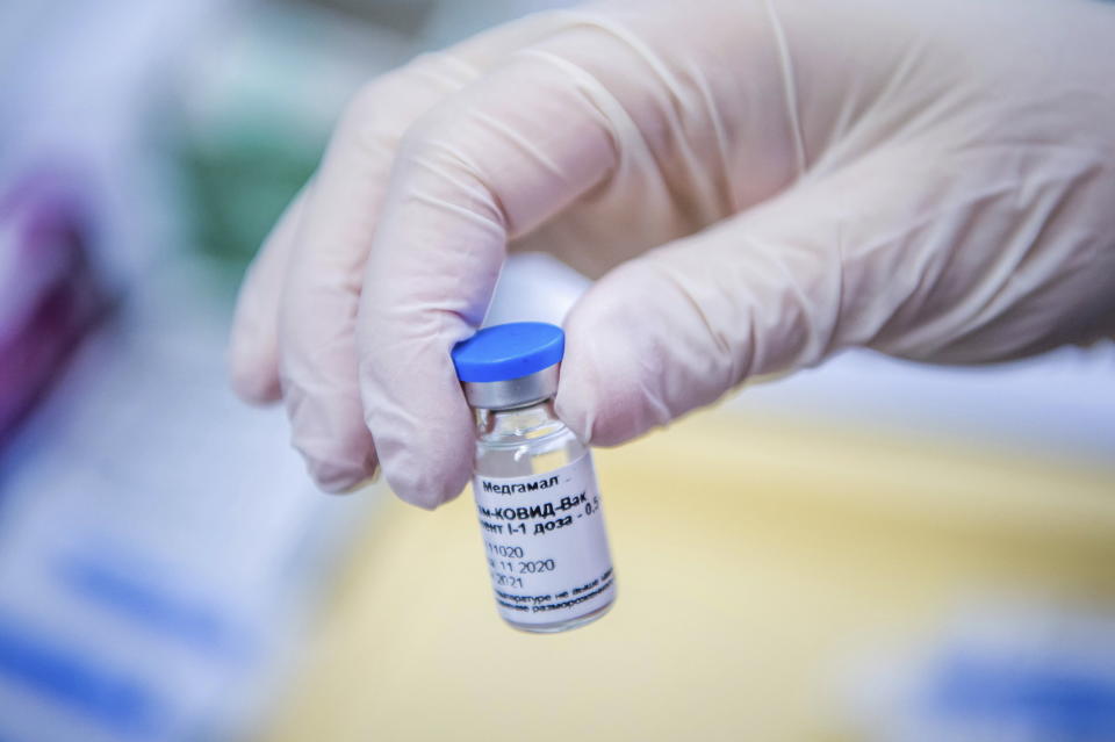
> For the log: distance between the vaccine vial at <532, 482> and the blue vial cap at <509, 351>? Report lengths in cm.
1.6 centimeters.
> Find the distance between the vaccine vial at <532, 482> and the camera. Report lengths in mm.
171 millimeters.
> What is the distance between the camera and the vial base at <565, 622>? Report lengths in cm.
17.8 centimeters.
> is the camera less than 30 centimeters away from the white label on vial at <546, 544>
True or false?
True.
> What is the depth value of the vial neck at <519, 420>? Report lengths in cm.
18.4 centimeters.
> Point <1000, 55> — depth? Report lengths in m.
0.192 meters.
